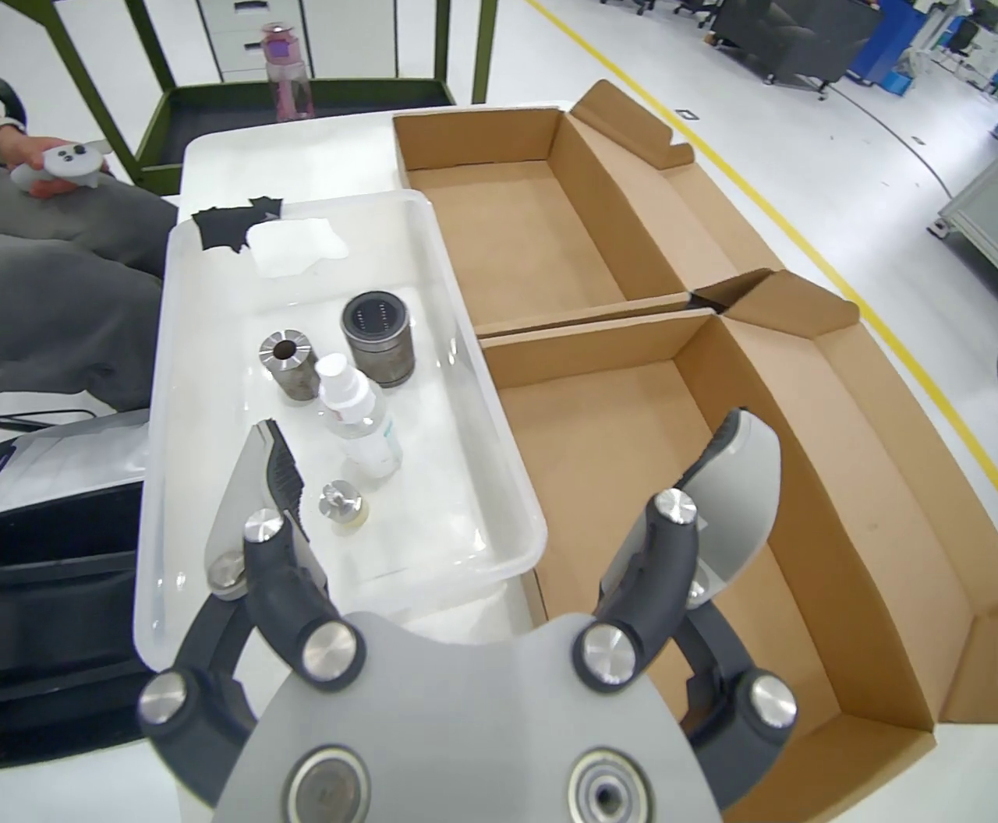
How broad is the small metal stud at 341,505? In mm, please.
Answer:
28 millimetres
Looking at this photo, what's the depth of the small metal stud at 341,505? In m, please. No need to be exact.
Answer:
0.24 metres
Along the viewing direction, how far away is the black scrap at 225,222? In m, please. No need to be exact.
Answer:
0.28 metres
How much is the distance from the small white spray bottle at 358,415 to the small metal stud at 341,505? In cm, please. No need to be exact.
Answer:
7 centimetres
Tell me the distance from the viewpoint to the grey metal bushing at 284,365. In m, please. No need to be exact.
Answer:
0.28 metres
